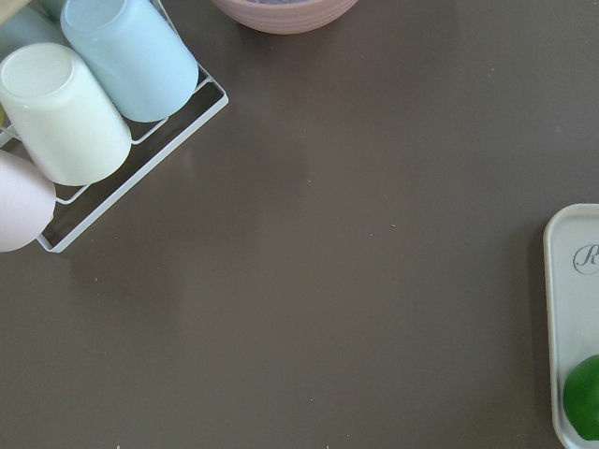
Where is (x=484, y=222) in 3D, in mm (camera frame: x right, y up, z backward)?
(170, 5, -402)

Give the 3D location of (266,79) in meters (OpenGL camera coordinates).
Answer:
(-0.034, 0.148, -0.436)

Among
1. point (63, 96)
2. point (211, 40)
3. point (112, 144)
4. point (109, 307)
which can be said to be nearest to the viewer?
point (63, 96)

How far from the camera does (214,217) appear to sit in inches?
16.39

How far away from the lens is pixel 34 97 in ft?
0.899

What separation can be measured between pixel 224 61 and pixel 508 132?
0.288 m

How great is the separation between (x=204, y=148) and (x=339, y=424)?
0.285 m

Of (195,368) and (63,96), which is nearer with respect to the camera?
(63,96)

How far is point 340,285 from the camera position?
0.400 meters

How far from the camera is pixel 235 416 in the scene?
387 mm

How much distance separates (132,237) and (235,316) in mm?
126

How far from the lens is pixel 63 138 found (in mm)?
297

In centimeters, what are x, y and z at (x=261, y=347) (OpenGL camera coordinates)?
(-3.5, -10.9, -39.5)

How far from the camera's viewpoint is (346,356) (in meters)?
0.390

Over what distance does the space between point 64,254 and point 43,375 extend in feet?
0.369

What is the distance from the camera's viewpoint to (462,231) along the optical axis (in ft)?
1.318

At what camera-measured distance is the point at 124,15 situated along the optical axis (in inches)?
10.97

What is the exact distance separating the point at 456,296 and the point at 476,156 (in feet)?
0.437

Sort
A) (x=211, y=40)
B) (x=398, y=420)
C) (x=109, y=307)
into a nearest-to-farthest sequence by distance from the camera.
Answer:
(x=398, y=420) < (x=109, y=307) < (x=211, y=40)

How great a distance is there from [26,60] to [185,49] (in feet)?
0.358

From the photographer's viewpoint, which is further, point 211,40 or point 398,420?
point 211,40

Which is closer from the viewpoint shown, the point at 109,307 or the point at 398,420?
the point at 398,420

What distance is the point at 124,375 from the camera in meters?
0.397
